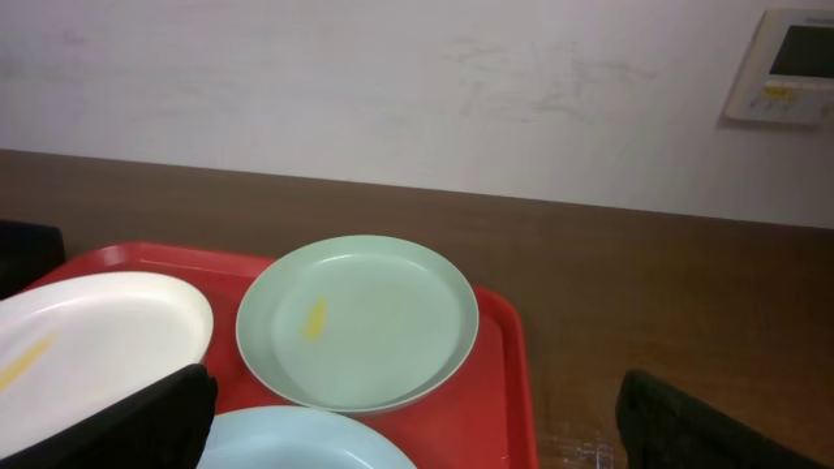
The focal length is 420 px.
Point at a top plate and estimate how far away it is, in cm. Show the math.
Pixel: (357, 317)
Edges: (237, 324), (477, 324)
Apparent size = 477 − 237 = 240 px
Physical size ≈ 18.3 cm
Depth = focal length × physical size ÷ apparent size = 420 × 18.3 ÷ 240 = 32.0 cm
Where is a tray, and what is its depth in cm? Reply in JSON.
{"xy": [464, 429], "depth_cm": 27.4}
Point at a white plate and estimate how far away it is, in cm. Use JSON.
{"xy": [102, 331], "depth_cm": 32.8}
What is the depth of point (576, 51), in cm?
51.7
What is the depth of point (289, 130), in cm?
60.4
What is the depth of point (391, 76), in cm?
55.6
